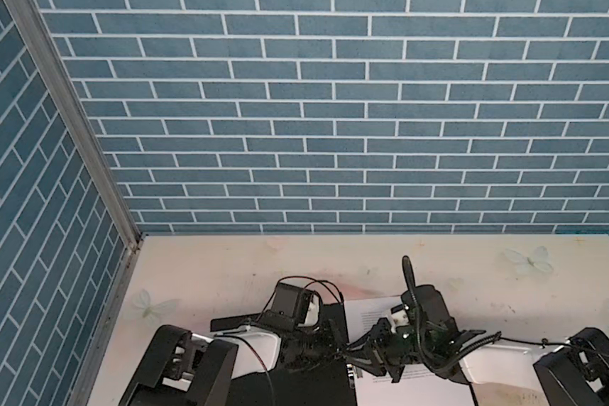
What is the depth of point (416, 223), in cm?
126.6
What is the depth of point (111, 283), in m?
1.20
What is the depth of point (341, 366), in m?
0.98
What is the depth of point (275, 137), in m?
1.07
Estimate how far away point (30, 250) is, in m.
0.90
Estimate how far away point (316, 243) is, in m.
1.24
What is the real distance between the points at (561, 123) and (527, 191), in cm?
17.8
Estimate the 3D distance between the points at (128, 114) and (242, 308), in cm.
44.6
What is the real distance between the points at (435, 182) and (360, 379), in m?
0.47
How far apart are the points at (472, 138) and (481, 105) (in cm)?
7.7
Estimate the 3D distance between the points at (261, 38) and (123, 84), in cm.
28.8
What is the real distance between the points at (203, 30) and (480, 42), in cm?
48.8
